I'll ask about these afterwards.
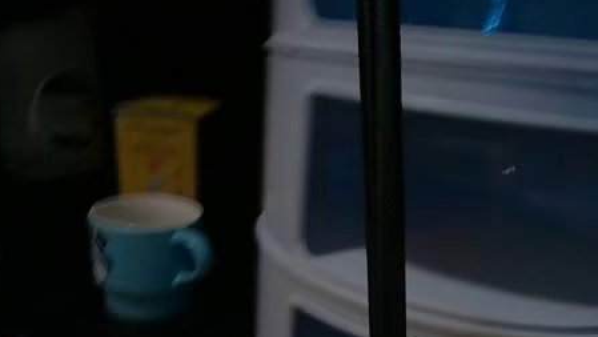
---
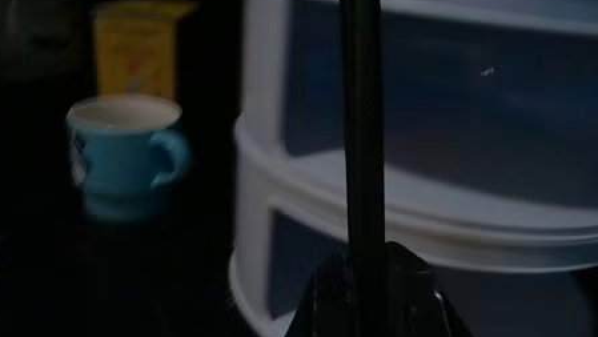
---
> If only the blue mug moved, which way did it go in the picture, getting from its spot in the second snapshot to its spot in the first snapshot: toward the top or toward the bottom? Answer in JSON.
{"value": "toward the bottom"}
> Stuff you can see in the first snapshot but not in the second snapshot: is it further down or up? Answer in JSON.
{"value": "up"}
